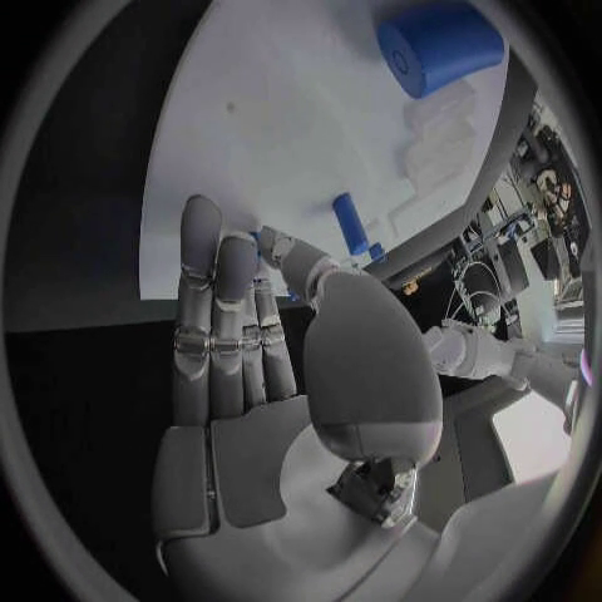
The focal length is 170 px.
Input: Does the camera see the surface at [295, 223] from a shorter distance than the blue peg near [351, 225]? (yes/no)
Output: no
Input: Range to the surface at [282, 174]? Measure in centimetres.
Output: Its depth is about 9.9 cm.
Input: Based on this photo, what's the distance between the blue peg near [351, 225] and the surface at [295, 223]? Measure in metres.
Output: They're about 0.055 m apart.
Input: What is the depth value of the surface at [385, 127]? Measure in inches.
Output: It's about 3.2 in away.
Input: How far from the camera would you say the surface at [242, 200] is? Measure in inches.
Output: Estimated at 4.1 in.
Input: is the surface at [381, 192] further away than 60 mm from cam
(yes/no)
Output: yes
